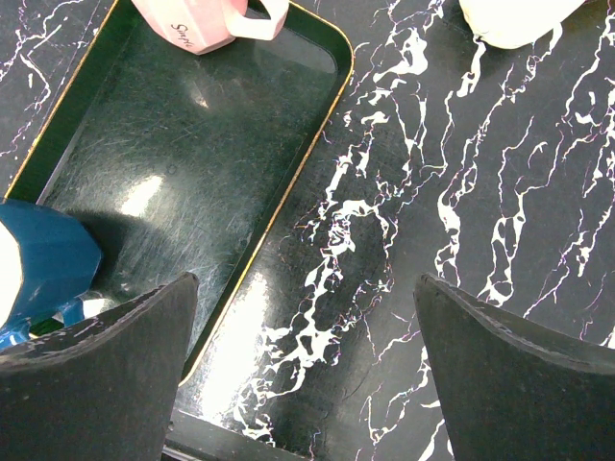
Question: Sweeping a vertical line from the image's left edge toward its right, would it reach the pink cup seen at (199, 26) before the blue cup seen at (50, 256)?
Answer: no

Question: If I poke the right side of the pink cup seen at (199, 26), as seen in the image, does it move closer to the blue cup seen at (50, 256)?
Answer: yes

